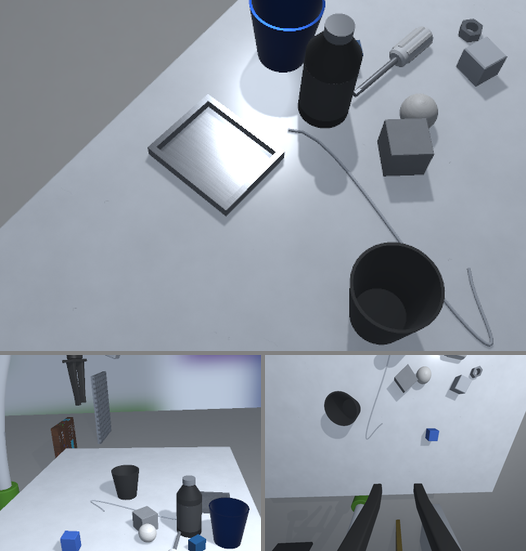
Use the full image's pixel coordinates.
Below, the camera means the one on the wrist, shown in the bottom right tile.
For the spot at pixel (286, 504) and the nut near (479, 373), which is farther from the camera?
The spot at pixel (286, 504)
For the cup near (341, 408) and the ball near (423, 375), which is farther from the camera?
The cup
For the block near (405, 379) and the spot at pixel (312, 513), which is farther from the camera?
The spot at pixel (312, 513)
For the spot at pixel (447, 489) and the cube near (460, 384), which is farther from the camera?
The spot at pixel (447, 489)
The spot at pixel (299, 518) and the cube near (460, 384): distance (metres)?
2.120 metres
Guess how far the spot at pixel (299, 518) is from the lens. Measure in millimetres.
1511 millimetres
